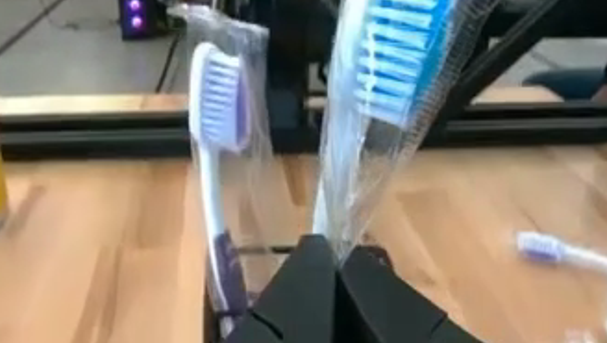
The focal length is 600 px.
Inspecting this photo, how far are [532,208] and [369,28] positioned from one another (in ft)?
1.422

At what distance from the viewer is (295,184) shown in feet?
1.692

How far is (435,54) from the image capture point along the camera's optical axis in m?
0.101

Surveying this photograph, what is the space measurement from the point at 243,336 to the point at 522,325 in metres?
0.334

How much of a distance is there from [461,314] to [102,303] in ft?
0.729

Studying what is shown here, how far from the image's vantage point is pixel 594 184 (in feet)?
1.767

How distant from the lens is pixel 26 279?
15.18 inches

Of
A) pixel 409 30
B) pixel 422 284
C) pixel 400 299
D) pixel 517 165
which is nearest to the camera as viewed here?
pixel 400 299

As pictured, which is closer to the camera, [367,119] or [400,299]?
[400,299]

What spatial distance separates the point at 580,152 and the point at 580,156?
0.43 inches

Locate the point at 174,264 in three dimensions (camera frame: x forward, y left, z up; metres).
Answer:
(0.408, 0.089, -0.063)

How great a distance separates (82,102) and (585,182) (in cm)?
53.2

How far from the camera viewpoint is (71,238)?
43.1 cm

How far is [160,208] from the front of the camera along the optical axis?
474mm

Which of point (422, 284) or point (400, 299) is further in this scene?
point (422, 284)

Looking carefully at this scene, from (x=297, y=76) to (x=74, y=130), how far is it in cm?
22.2

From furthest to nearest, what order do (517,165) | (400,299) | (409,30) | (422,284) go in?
(517,165) > (422,284) > (409,30) > (400,299)

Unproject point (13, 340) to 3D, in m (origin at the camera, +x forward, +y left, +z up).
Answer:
(0.335, 0.166, -0.096)

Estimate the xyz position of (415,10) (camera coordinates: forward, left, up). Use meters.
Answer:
(0.101, -0.019, 0.027)

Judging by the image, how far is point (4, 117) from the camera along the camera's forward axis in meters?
0.578

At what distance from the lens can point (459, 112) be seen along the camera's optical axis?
0.598 meters

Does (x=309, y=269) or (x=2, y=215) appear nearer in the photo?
(x=309, y=269)

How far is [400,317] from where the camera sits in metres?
0.075
